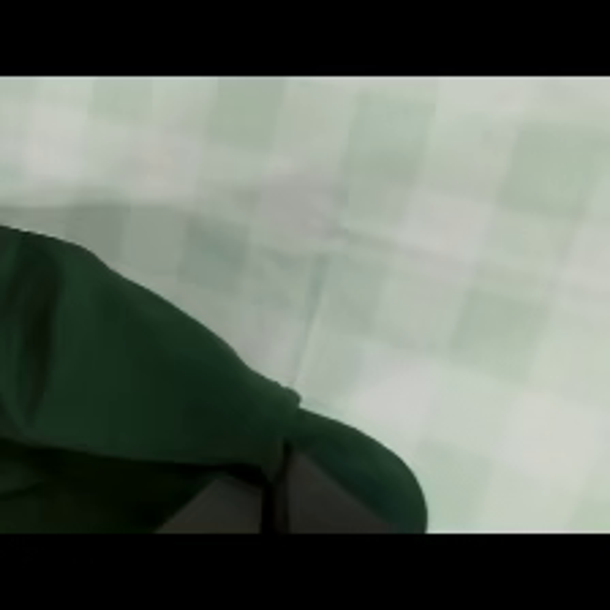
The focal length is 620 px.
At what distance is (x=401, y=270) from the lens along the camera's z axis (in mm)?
302

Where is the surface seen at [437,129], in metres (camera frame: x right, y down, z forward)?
(0.078, -0.096, 0.285)

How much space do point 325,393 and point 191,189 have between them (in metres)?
0.13

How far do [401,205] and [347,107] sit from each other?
54 mm

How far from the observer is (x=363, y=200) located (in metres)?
0.30

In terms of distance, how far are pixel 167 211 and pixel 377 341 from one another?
0.13m

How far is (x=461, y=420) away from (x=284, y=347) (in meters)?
0.10

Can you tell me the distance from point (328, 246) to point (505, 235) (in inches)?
3.26

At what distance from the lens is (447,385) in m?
0.30

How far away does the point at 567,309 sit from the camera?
0.28 meters

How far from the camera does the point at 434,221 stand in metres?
0.29

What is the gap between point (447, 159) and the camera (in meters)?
0.28

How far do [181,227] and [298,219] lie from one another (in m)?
0.07

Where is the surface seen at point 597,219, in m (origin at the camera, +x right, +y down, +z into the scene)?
(0.142, -0.051, 0.268)

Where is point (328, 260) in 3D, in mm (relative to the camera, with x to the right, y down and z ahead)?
(32, -40, 314)

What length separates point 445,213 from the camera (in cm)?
29.0

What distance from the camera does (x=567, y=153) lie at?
268 millimetres

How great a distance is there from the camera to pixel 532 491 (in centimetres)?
29.9
